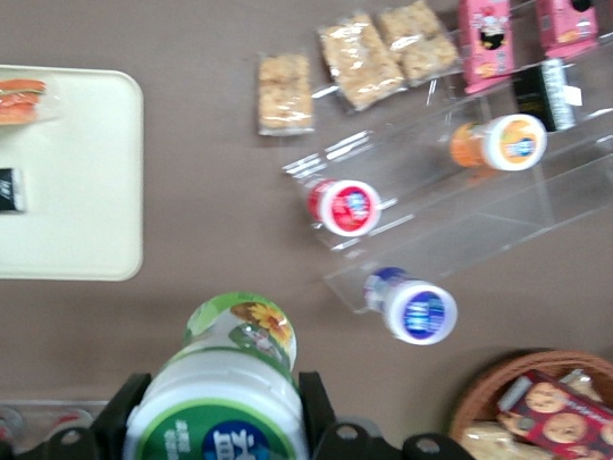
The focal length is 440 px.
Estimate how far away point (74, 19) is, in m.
0.532
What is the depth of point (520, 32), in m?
0.574
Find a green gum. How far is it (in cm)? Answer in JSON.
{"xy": [218, 425], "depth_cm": 11.5}
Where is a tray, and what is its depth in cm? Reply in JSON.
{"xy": [69, 205], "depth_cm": 56.4}
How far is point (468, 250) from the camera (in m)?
0.616
